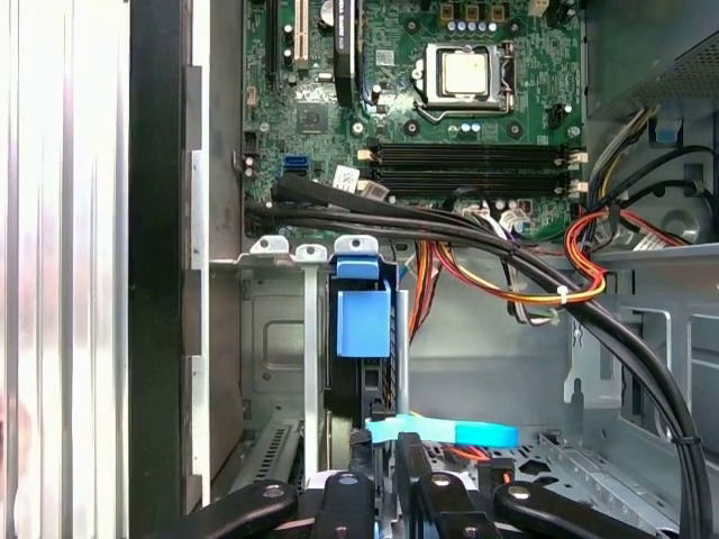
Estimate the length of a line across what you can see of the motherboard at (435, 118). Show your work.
Physical span ≈ 24.5 cm
Opposite edges: (245, 118), (581, 118)
Span in pixels = 581 - 245 = 336 px
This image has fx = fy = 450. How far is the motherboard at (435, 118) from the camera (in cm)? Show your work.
Depth = focal length * physical span / span in pixels = 450 * 24.5 / 336 = 32.8 cm
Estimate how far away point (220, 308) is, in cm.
27.1
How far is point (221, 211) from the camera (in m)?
0.272
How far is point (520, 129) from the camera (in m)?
0.321
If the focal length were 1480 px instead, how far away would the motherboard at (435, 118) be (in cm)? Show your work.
Depth = focal length * physical span / span in pixels = 1480 * 24.5 / 336 = 107.9 cm
